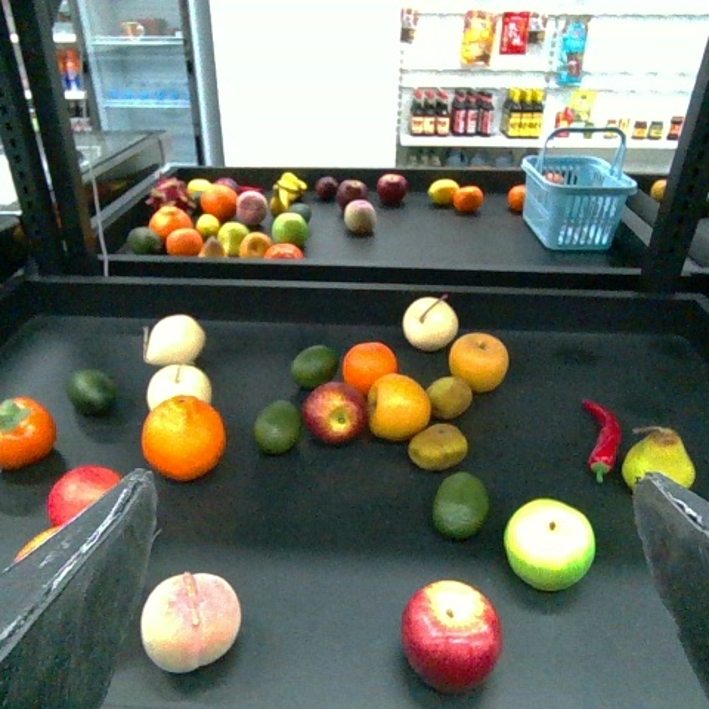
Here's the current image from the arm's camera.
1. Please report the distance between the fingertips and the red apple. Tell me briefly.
The distance separating the red apple from the fingertips is 42.9 cm.
